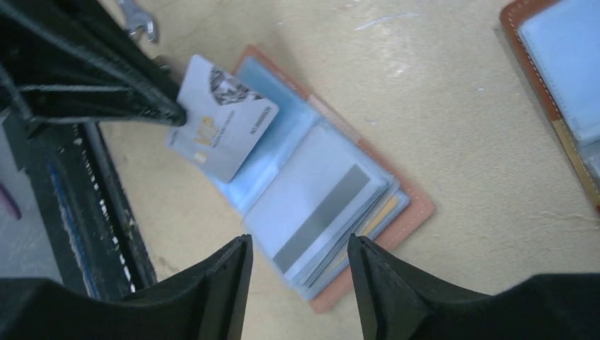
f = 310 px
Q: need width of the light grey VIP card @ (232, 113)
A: roughly 5.4cm
